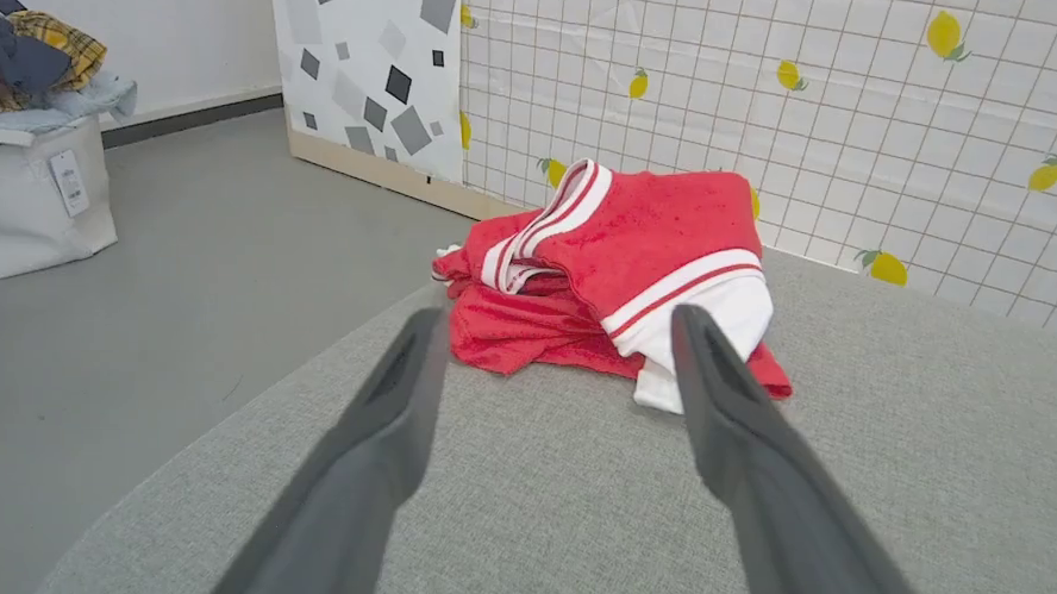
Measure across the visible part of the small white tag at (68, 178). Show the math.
True size ≈ 11.2 cm
Edge pixels: (60, 153), (79, 212)
Size in the image = √((79 - 60)² + (212 - 153)²) = 62 px
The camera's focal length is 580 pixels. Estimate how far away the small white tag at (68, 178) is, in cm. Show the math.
Distance from the camera = focal length · true size / size in the image = 580 · 11.2 / 62 = 104.8 cm
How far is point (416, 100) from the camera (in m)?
1.257
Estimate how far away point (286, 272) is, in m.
1.139
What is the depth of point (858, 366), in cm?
34.6
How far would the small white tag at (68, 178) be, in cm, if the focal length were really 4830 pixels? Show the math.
Distance from the camera = focal length · true size / size in the image = 4830 · 11.2 / 62 = 872.5 cm
